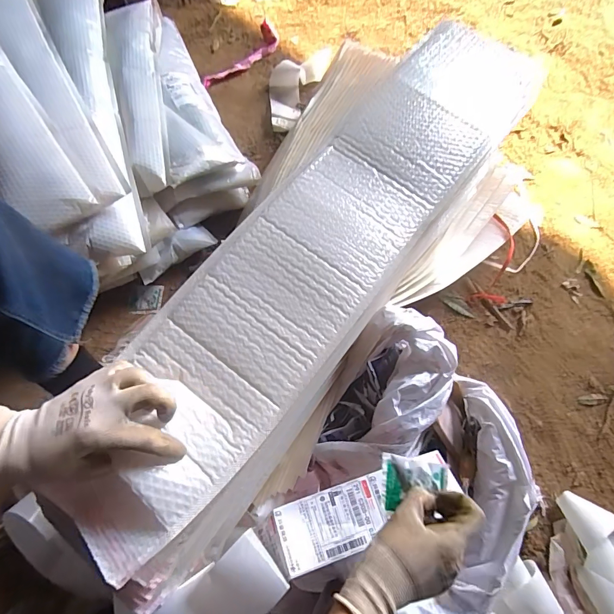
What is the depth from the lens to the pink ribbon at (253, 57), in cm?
101.9
